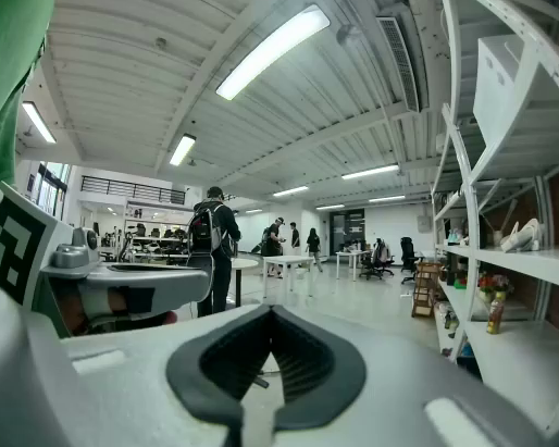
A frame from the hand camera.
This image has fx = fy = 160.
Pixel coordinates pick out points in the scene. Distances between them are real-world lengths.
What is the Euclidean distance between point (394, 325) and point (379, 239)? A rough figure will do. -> ~10 ft.
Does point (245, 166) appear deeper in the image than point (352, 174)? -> Yes.
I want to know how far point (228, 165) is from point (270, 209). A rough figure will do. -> ~7 ft.
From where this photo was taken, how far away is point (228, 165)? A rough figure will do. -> ~12 ft.
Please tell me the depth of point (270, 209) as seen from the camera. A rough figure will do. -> ~18 ft.
